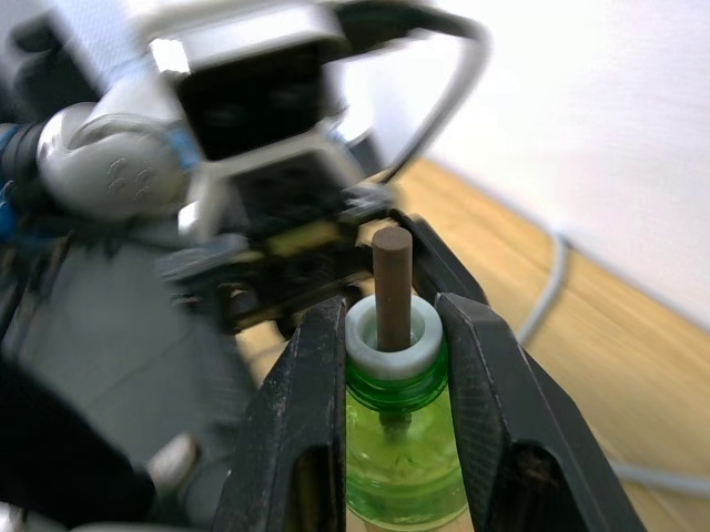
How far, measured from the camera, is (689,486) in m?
0.251

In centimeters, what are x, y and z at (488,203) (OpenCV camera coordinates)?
(16.1, -8.3, 52.0)

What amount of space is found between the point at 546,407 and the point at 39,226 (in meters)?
0.275

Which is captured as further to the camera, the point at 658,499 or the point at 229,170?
the point at 658,499

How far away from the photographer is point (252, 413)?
6.5cm

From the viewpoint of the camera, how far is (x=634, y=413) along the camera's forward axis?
290 millimetres

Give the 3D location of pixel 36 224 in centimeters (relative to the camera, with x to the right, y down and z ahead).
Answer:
(-17.9, -2.7, 23.7)

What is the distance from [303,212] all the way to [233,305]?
1.69 inches

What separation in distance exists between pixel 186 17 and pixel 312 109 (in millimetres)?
43

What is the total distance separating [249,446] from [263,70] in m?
0.092

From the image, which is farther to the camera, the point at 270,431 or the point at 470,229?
the point at 470,229

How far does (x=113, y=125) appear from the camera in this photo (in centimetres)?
20.6

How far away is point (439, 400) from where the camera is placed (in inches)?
3.50

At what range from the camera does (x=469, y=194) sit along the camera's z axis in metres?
0.544

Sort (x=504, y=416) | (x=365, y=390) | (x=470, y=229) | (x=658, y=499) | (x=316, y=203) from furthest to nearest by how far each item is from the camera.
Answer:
(x=470, y=229) → (x=658, y=499) → (x=316, y=203) → (x=365, y=390) → (x=504, y=416)

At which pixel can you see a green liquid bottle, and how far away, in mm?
[402, 443], 93 mm

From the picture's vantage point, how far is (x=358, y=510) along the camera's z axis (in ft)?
0.345

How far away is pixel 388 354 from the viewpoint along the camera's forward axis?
0.281 ft
